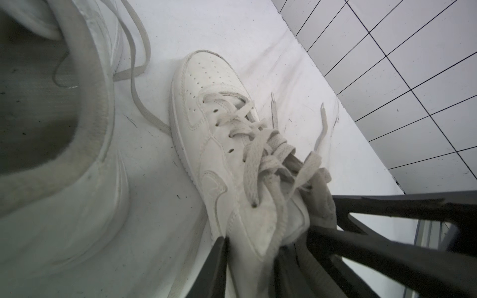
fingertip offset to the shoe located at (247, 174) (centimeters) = right by 0.1, up by 3.8, forward by 0.9
